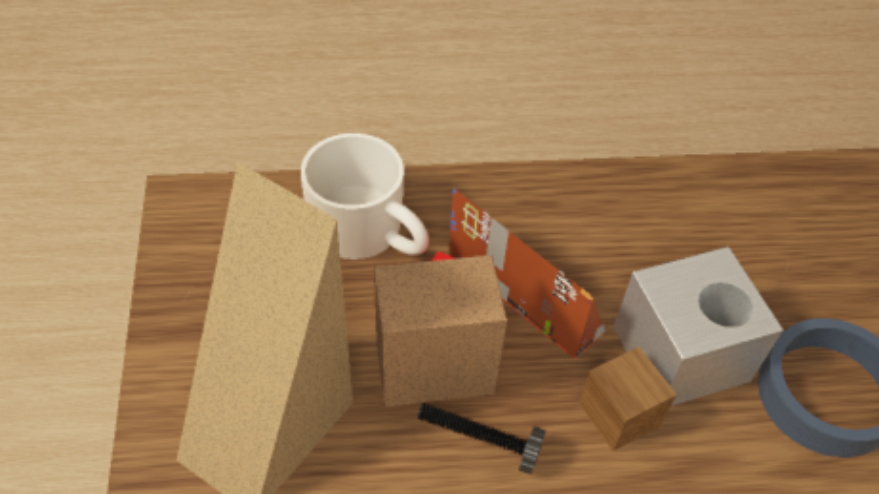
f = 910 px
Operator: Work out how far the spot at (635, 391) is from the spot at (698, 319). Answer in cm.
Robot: 6.0 cm
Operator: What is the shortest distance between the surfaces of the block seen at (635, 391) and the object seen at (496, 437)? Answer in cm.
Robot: 3.6 cm
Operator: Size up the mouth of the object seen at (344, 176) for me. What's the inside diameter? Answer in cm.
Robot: 6.4 cm
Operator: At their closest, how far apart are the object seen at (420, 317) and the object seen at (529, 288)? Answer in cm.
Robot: 3.2 cm
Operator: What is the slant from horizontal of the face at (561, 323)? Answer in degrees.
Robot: 90 degrees
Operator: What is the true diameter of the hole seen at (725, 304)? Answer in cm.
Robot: 3.4 cm
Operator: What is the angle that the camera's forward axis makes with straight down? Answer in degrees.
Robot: 39 degrees
